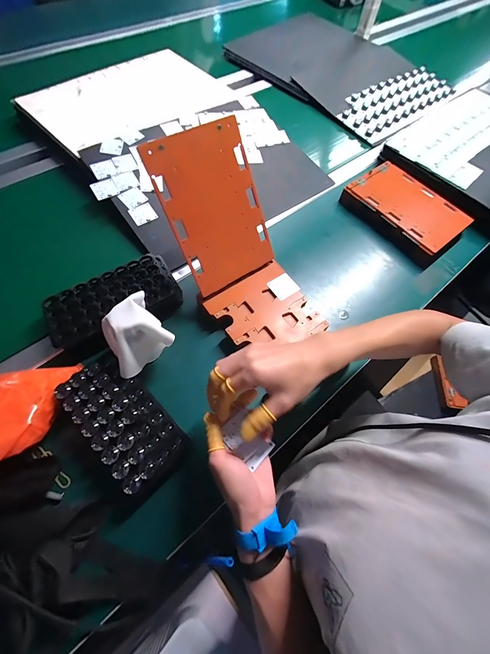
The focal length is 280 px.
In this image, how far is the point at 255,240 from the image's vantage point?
1.668 feet

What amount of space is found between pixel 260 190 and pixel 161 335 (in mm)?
482

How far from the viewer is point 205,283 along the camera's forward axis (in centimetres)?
48.2

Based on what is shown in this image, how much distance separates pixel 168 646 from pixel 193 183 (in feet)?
2.182

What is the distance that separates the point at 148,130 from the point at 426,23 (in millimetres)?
1003

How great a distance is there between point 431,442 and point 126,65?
3.577 feet

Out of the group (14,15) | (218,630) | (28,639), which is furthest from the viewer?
(14,15)

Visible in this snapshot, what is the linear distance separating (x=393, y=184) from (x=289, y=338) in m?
0.461

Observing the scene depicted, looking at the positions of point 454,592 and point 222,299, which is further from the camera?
point 222,299

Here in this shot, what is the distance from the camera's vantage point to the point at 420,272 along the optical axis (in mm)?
601

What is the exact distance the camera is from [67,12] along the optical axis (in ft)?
4.982

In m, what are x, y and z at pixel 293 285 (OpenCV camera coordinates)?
(0.091, -0.078, 0.534)

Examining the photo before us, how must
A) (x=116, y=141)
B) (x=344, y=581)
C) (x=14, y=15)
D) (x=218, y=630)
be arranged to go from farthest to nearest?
(x=14, y=15) > (x=116, y=141) > (x=218, y=630) > (x=344, y=581)

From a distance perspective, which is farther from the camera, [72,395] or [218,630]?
[218,630]

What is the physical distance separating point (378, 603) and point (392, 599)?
11 millimetres

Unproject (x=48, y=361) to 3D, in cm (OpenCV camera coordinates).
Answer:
(-32.6, 5.7, 47.3)

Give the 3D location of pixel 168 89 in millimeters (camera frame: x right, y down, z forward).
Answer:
(-202, -628, 754)

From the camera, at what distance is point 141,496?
39.4 centimetres

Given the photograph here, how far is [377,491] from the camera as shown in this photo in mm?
281

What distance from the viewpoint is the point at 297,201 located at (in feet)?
2.311

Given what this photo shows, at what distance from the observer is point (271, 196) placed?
0.703 m

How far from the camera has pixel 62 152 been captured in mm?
638

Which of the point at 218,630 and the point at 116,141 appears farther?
the point at 116,141
